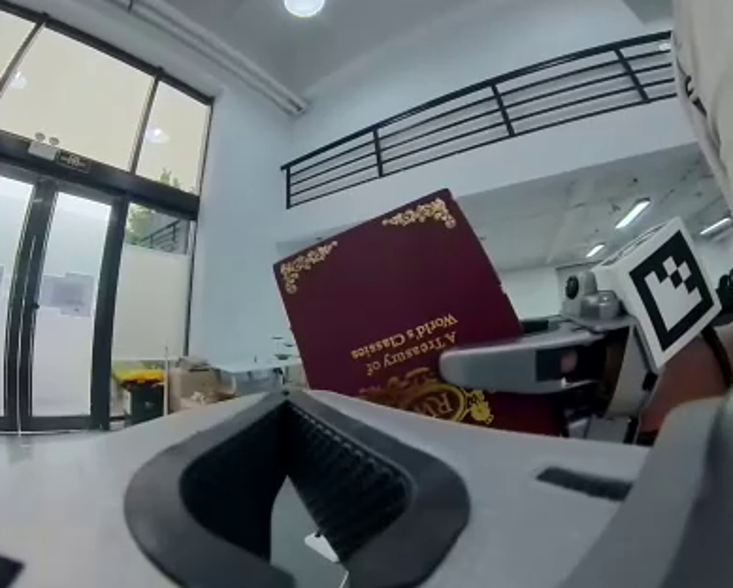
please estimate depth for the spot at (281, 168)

404 cm.

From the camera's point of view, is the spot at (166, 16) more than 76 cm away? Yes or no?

Yes.

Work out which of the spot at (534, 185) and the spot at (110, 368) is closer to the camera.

The spot at (110, 368).

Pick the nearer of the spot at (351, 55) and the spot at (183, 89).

The spot at (183, 89).

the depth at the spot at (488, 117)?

284 cm.

